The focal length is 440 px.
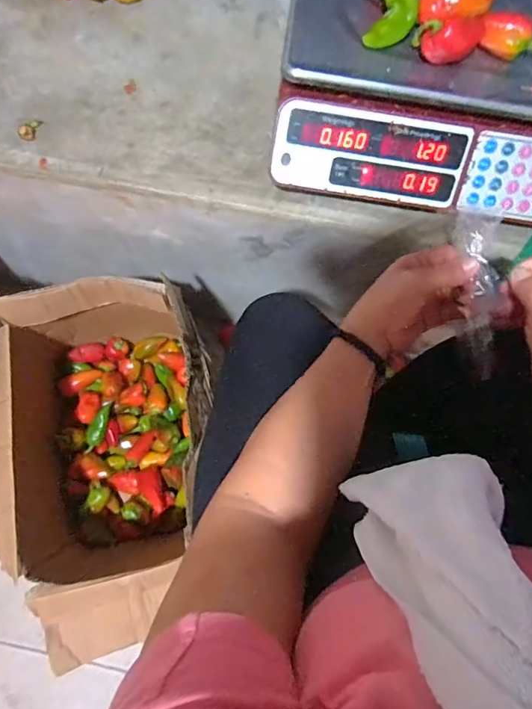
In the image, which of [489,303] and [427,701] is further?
[489,303]

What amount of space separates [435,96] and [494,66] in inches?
3.05

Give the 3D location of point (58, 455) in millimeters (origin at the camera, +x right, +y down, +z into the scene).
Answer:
(-380, 182, 794)

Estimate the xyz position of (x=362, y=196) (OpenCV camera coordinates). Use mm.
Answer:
(108, -181, 507)

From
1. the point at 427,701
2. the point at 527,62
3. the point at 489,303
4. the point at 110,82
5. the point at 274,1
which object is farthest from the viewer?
the point at 274,1

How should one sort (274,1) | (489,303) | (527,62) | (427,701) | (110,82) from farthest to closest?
(274,1) → (110,82) → (527,62) → (489,303) → (427,701)

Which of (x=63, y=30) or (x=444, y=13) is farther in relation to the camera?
(x=63, y=30)

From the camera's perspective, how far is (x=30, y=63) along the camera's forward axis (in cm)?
53.0

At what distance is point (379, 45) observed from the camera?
449 millimetres

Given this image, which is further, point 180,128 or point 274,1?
point 274,1

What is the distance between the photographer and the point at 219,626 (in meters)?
0.211

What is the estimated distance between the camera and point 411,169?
1.625 feet

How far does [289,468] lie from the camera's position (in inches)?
13.27

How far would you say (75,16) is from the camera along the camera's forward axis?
54.9 cm

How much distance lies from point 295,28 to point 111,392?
2.135 feet

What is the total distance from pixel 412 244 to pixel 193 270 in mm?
343

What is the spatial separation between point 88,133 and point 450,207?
43.7cm

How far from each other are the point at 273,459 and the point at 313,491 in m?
0.036

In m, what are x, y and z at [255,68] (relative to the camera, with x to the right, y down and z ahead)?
(-0.014, -0.380, 0.568)

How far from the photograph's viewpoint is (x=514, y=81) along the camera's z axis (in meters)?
0.474

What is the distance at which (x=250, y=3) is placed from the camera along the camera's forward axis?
60.2cm

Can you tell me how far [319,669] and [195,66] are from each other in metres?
0.634

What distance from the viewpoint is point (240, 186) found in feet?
1.729
